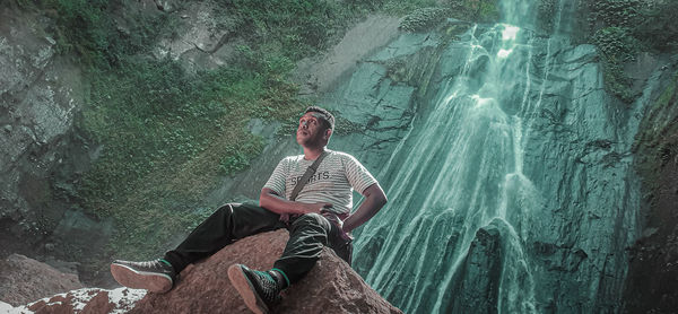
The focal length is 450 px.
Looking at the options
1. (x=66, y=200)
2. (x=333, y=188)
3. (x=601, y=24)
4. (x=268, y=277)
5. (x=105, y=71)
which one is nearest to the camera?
(x=268, y=277)

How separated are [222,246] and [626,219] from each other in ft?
29.2

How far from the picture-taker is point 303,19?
13.4 meters

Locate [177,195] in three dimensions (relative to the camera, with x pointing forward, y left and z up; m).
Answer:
(9.55, 3.41, -0.82)

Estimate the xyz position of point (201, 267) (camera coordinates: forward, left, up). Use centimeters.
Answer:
(272, 83, -66)

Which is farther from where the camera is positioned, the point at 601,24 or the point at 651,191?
the point at 601,24

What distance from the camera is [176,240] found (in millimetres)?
8898

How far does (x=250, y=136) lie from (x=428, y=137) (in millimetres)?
4437

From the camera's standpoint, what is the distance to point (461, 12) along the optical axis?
565 inches

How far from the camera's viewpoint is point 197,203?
9.59m

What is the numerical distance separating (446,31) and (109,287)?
36.1 feet

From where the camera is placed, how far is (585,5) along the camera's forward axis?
13219 mm

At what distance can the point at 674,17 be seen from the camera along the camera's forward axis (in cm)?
1116

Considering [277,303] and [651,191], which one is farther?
[651,191]

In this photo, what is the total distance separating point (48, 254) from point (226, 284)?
23.4 feet

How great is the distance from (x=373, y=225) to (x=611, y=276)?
463 centimetres

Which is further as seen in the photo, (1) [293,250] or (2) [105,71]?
(2) [105,71]

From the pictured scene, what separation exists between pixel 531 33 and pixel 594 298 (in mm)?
8215

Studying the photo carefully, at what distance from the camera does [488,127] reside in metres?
11.1

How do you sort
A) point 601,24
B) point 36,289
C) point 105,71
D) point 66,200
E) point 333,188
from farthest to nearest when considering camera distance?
point 601,24 > point 105,71 > point 66,200 > point 36,289 > point 333,188

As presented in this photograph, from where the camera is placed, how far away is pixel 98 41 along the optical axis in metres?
10.1

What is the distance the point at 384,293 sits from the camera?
8578mm

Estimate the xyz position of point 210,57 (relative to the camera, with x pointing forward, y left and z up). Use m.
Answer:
(11.90, 3.38, 2.64)
